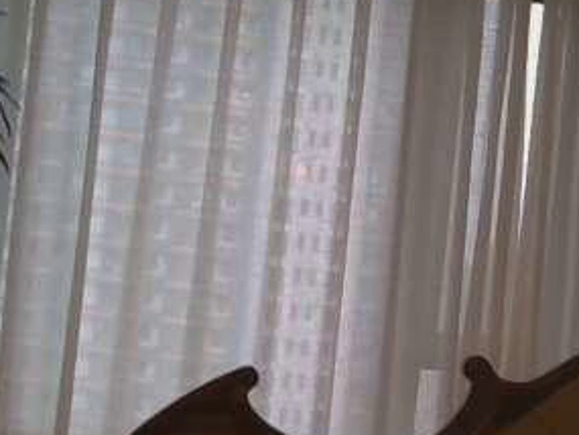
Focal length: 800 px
Give me the range from the camera to pixel (496, 53).
[A] 526 centimeters
[B] 260 centimeters

B

Give me the range from the camera to pixel (539, 279).
[A] 252 centimeters
[B] 459 centimeters
[C] 836 centimeters

A

Depth to pixel (498, 183), please.
[A] 255 centimeters
[B] 911 centimeters
[C] 390 centimeters
[D] 596 centimeters

A

Guess how far pixel (521, 242) is from the lens.
[A] 105 centimeters
[B] 253 centimeters
[C] 163 centimeters

B

Find the distance between pixel (460, 259) and the camera.
[A] 393 centimeters
[B] 251 centimeters
[C] 615 centimeters

B

